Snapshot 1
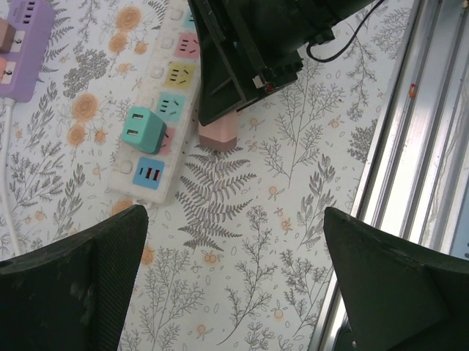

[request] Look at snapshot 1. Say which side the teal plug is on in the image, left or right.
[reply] left
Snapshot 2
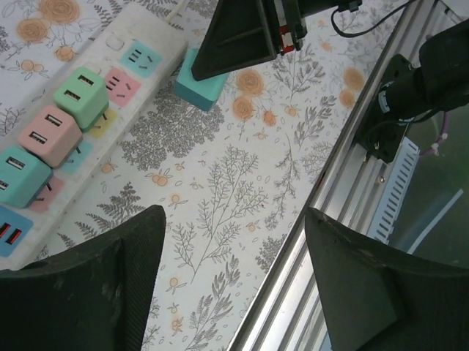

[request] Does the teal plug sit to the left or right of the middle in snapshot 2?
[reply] left
